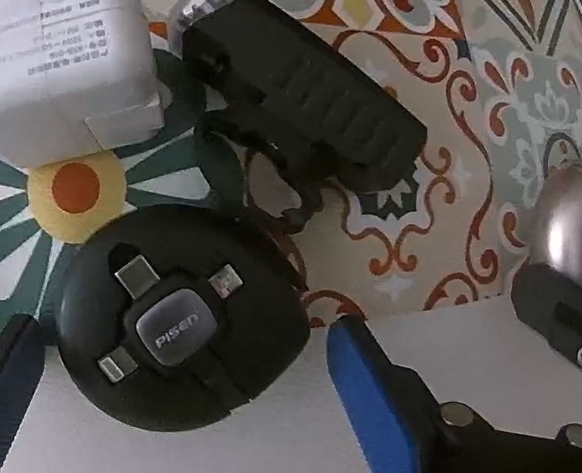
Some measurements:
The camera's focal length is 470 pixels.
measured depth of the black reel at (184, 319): 9.6 centimeters
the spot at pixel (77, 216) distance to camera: 11.4 centimeters
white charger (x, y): (51, 80)
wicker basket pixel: not found
